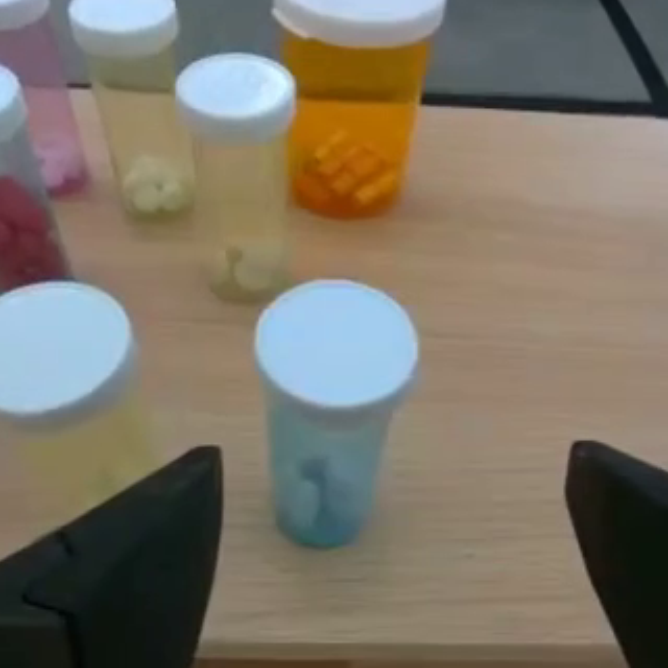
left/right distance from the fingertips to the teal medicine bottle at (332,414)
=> 1.0 centimeters to the left.
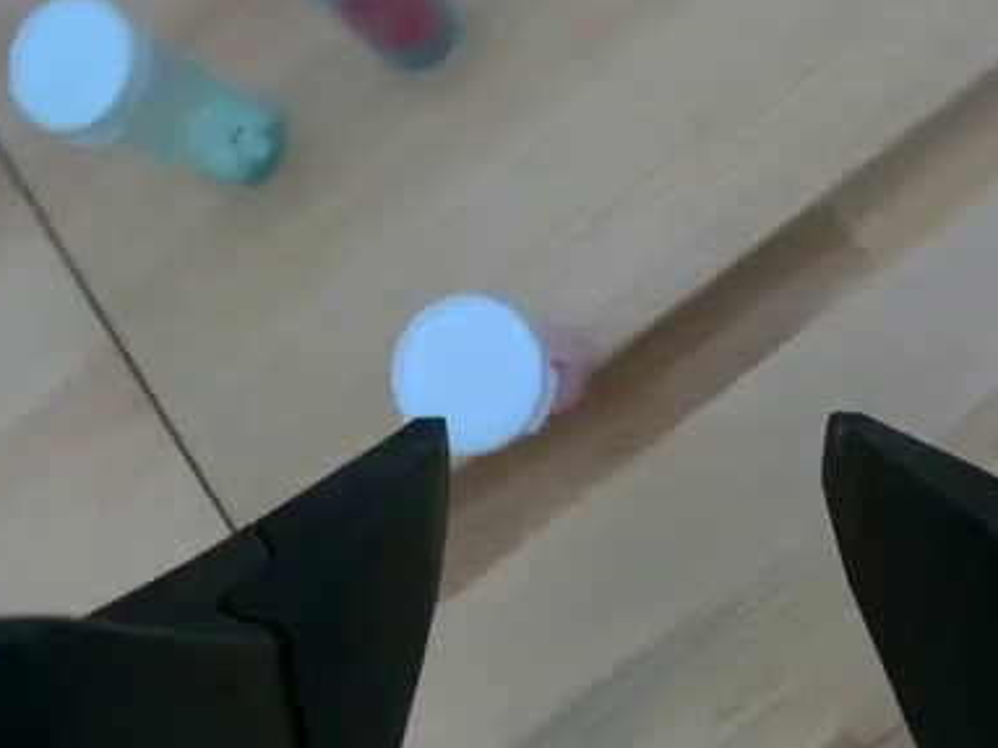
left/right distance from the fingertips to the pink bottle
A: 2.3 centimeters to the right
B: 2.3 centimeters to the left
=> B
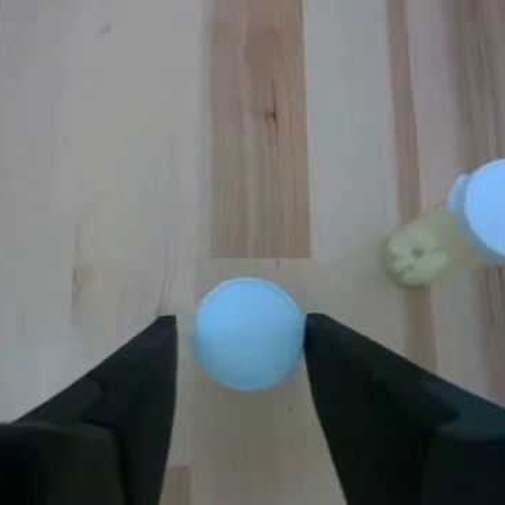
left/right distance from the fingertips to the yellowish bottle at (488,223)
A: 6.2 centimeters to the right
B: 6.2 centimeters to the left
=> A
